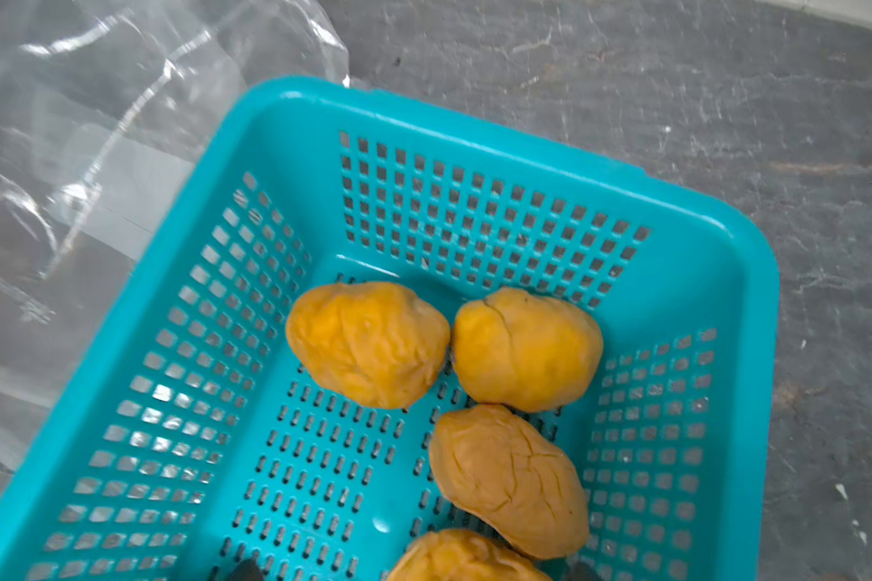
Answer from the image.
To drag the teal basket at (199, 463) toward the middle of the image, which side of it do you hold, right or left?
Right
Assuming grippers parked at each side edge of the image and the closer one picks things up, will the right gripper pick up the teal basket at (199, 463)?
No
